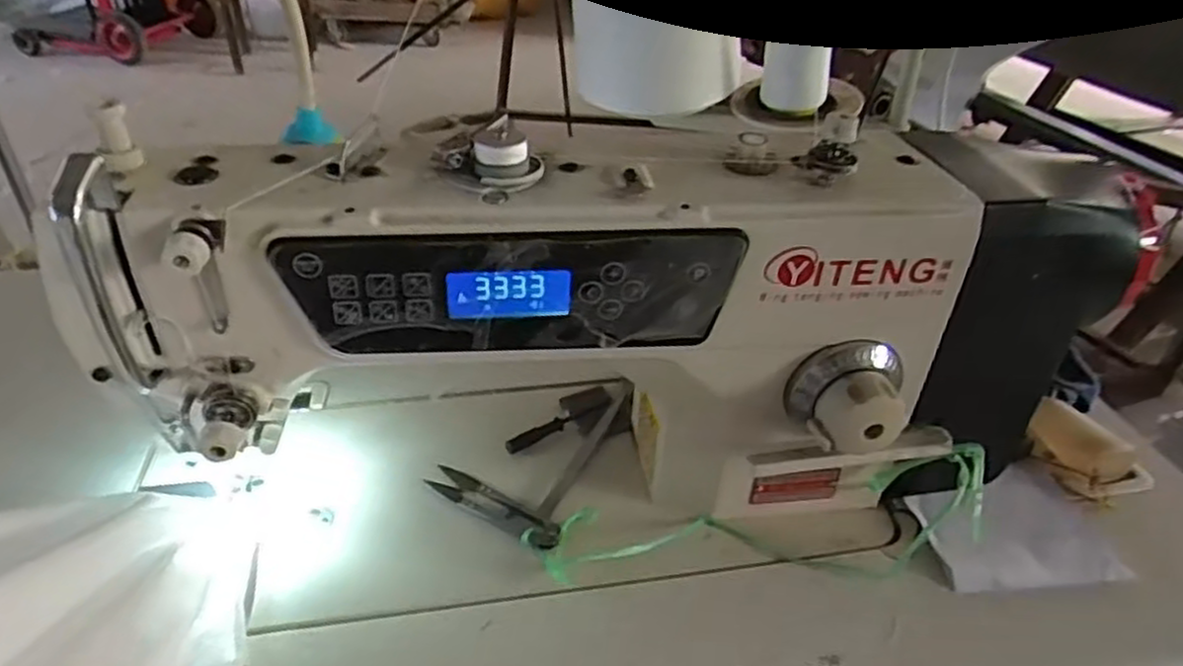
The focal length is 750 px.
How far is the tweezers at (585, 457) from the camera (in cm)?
51.6
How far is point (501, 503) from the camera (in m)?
0.468
